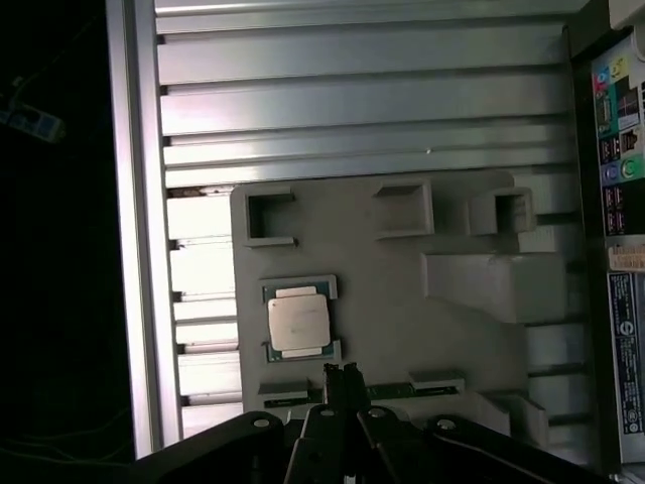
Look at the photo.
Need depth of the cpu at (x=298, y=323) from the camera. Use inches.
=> 11.2 in.
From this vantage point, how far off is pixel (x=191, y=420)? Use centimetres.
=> 30.3 cm.
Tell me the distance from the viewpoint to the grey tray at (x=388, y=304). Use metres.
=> 0.301 m.
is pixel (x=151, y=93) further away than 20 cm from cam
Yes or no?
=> Yes.
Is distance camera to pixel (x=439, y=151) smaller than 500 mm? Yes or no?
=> Yes.
